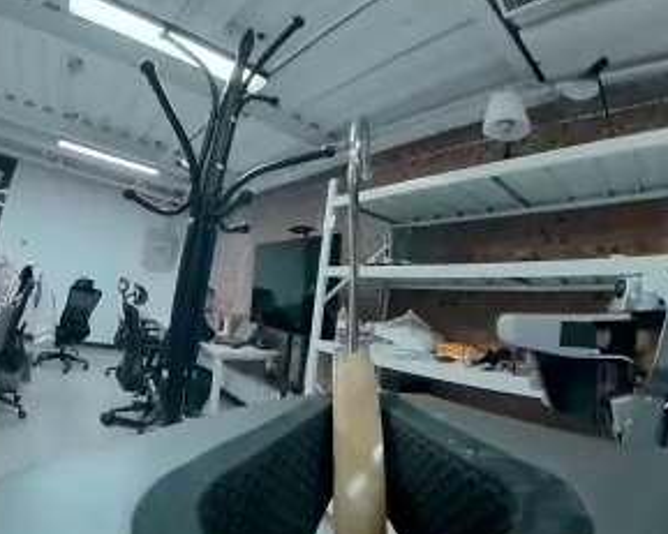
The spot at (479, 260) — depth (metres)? 1.986 metres
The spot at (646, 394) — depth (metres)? 0.208 metres
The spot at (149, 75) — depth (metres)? 0.402 metres
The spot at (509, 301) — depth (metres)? 1.817 metres
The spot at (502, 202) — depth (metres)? 1.726 metres
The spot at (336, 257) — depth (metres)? 2.188 metres
